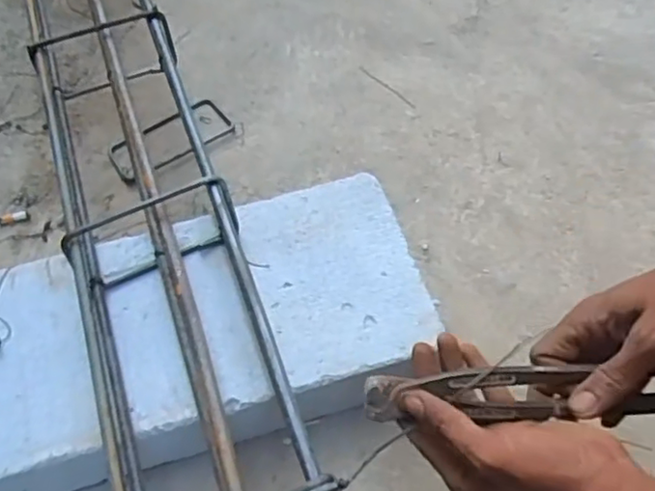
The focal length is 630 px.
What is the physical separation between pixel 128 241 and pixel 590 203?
0.469 m

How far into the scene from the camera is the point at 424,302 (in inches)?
20.87

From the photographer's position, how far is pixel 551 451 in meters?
0.344

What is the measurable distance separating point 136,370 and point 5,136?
1.348 ft

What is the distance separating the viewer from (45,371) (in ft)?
1.686

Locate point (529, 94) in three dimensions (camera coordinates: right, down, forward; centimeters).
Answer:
(23.9, -17.9, 75.9)

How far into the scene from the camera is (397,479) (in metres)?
0.522

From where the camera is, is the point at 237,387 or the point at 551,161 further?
the point at 551,161

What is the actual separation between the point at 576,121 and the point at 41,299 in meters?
0.592

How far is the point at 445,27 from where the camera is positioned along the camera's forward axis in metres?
0.833

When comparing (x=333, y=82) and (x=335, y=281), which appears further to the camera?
(x=333, y=82)

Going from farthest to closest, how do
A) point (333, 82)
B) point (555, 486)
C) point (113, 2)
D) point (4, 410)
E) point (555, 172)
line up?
point (113, 2) > point (333, 82) > point (555, 172) > point (4, 410) > point (555, 486)

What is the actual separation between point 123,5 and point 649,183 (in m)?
0.713

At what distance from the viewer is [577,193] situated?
0.678 m

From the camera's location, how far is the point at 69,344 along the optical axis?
52.8cm

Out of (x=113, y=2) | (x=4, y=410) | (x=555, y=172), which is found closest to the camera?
(x=4, y=410)

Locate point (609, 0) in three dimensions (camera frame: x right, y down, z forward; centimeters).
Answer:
(36.7, -32.0, 84.4)

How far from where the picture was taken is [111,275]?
55.8 cm

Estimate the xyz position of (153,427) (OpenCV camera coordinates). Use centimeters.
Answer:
(-13.4, 14.0, 48.0)

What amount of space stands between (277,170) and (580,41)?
0.421 metres

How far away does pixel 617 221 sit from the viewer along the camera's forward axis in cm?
65.6

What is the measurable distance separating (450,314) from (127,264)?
30.6cm

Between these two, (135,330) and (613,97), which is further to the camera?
(613,97)
